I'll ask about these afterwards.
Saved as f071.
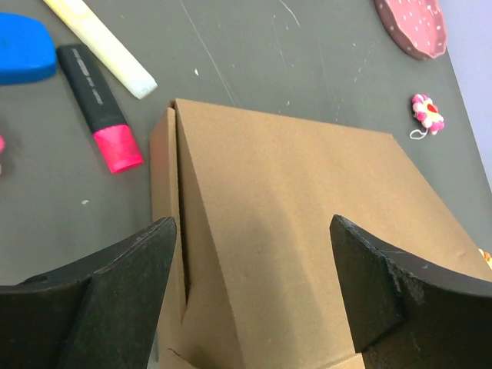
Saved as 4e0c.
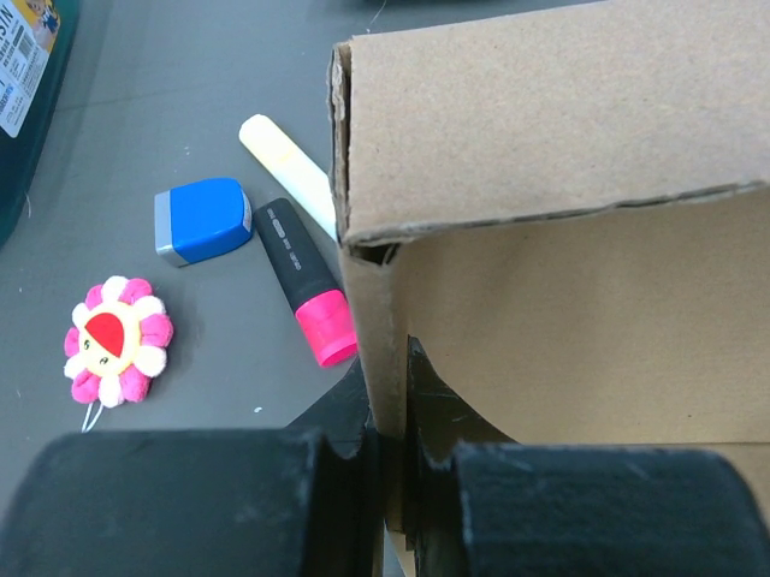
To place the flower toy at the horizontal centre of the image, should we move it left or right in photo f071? left
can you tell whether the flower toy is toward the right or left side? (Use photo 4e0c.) left
